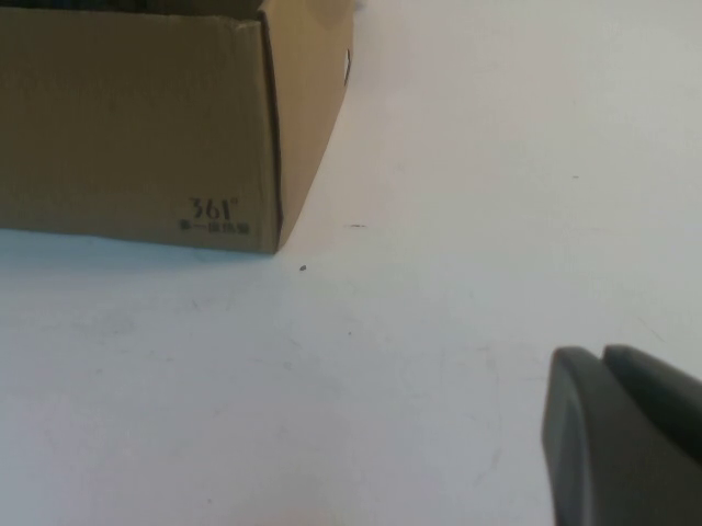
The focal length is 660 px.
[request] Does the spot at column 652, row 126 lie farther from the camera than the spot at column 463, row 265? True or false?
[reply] True.
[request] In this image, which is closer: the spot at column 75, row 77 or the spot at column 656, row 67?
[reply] The spot at column 75, row 77.
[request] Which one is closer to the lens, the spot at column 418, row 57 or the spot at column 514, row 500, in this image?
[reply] The spot at column 514, row 500.
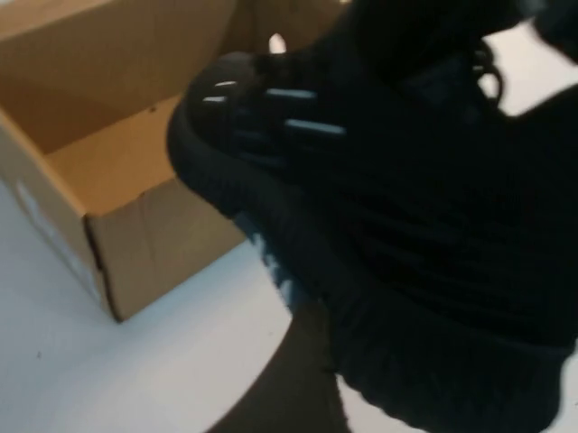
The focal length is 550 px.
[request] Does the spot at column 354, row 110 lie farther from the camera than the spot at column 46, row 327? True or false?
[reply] False.
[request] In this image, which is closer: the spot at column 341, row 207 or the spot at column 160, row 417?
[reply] The spot at column 341, row 207.
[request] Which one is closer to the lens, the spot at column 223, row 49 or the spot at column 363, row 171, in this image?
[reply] The spot at column 363, row 171.
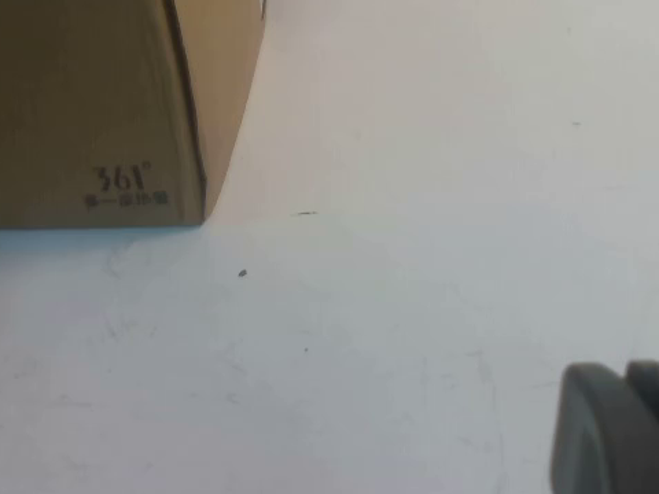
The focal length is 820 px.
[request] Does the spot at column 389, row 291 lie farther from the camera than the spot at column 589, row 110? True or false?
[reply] False.
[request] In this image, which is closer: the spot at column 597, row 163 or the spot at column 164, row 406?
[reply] The spot at column 164, row 406.
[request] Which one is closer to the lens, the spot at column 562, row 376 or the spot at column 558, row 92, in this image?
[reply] The spot at column 562, row 376.
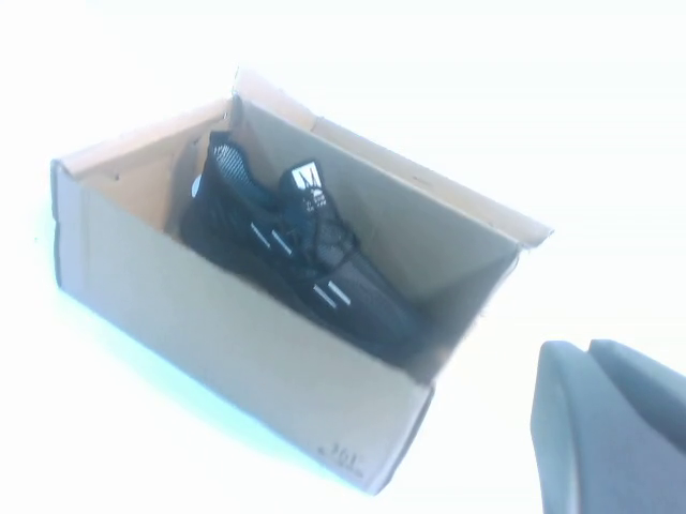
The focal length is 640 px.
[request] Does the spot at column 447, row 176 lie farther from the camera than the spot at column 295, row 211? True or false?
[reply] True.
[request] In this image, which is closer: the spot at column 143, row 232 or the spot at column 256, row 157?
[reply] The spot at column 143, row 232.
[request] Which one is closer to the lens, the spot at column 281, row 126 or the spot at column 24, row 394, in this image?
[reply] The spot at column 24, row 394.
